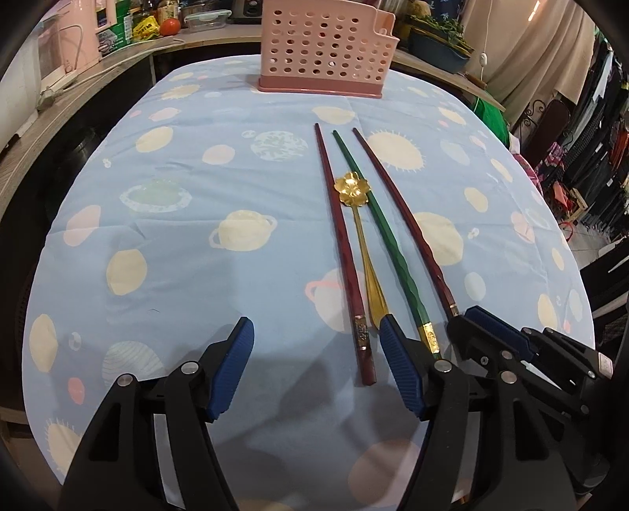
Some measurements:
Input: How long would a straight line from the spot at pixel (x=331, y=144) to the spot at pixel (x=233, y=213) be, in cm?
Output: 11.8 cm.
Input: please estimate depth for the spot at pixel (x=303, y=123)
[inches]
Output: 9.0 in.
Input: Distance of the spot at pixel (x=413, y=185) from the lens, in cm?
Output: 20.3 cm.
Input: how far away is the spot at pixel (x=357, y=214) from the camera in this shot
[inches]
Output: 6.9 in.
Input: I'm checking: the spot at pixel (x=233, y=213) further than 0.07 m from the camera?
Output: Yes.
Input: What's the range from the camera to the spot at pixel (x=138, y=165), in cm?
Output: 17.2 cm.
